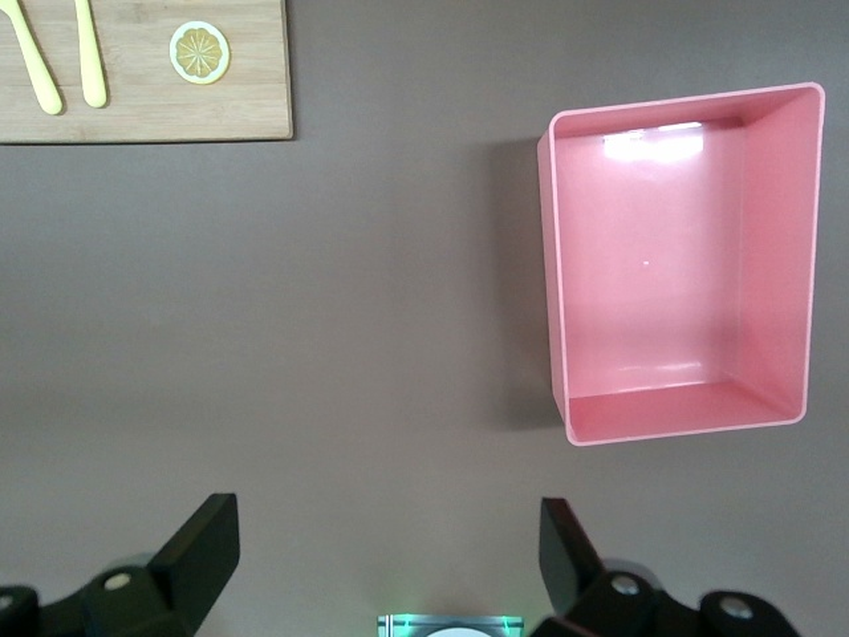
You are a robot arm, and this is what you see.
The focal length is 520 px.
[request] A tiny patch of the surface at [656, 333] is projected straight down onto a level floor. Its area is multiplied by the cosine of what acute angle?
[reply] 0 deg
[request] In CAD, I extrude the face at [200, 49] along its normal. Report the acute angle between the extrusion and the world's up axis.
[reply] 0 deg
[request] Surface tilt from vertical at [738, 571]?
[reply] 90 deg
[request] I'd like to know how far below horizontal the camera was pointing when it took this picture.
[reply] 77 deg
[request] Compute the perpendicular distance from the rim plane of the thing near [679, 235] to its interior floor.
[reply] 96 millimetres
